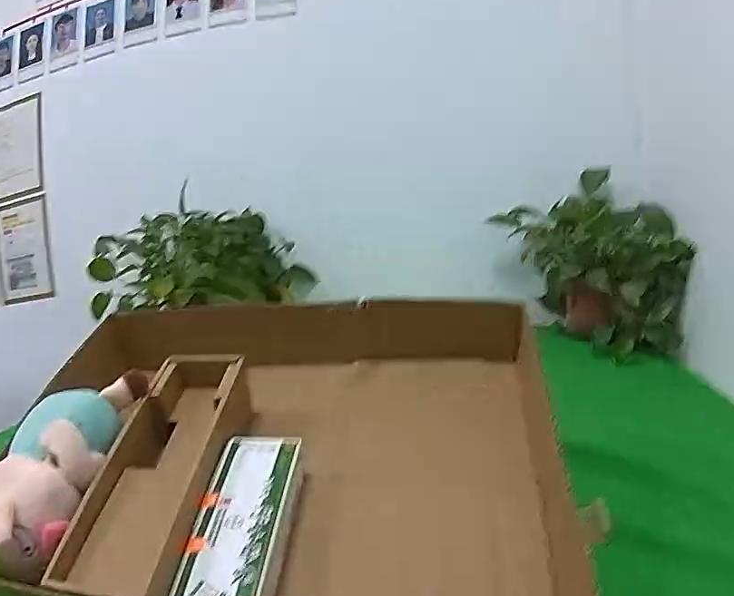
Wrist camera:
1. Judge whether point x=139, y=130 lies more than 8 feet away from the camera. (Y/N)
N
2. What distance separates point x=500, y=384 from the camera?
Roughly 1.7 feet from the viewpoint.
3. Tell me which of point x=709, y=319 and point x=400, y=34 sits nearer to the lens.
Point x=709, y=319 is the nearer one.
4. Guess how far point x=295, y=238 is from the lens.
It's 4.5 feet away.
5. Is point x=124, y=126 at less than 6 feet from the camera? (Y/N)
Y
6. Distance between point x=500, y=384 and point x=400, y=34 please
About 3.5 feet.
